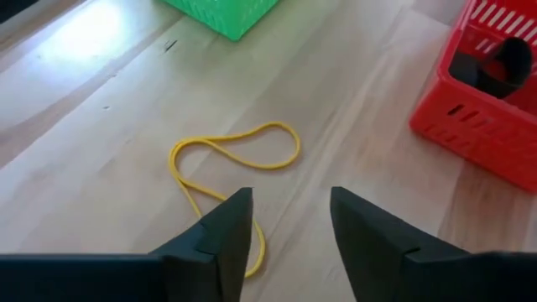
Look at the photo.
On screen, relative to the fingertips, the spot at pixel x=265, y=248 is lower.
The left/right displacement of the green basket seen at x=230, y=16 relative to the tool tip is 0.04 m left.
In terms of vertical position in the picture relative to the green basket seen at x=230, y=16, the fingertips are further down.
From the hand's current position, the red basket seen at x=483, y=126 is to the right.
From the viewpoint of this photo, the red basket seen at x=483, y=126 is 0.13 m away.
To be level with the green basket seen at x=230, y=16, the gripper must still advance 0.09 m.
